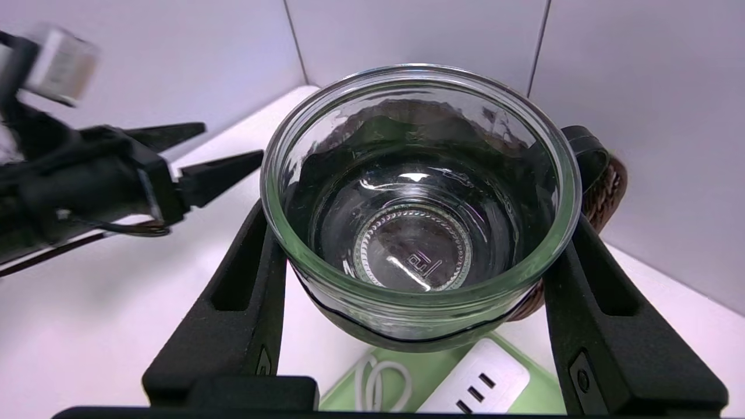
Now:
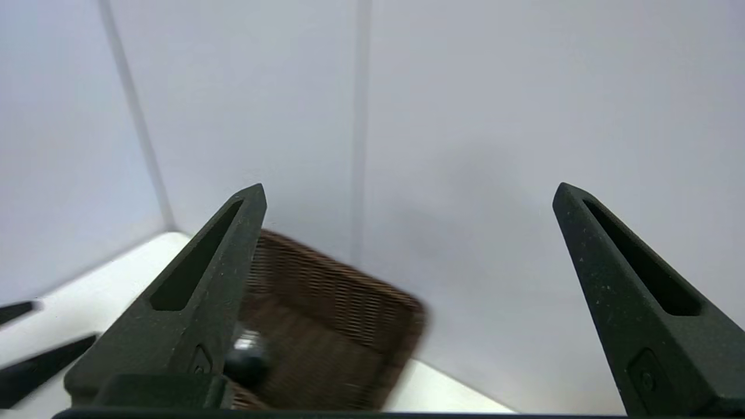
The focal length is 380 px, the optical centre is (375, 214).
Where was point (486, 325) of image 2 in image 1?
[715, 195]
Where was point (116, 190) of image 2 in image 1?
[255, 38]
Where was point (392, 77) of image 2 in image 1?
out of view
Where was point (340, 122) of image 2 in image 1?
out of view
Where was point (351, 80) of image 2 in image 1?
out of view
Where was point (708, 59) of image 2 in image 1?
out of view
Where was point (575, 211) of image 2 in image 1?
on the gripper
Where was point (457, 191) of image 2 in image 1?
out of view
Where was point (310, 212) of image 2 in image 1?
[472, 46]
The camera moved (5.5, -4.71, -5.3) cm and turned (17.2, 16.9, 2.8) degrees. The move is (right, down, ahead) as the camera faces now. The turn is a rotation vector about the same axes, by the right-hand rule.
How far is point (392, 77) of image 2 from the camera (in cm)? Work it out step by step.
In image 1: out of view, so can't triangulate
Depth ≈ 34.6 cm
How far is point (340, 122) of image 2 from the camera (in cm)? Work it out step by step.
In image 1: out of view, so can't triangulate
Depth ≈ 40.1 cm
